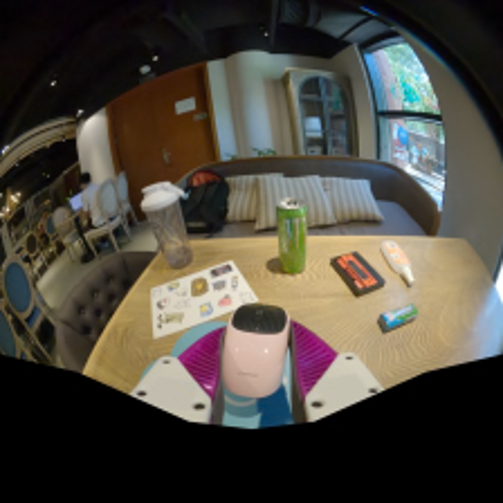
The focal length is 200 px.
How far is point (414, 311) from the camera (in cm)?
24.4
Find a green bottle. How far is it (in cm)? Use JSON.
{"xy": [293, 216], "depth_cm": 33.9}
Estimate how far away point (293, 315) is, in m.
0.323
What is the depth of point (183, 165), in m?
2.729
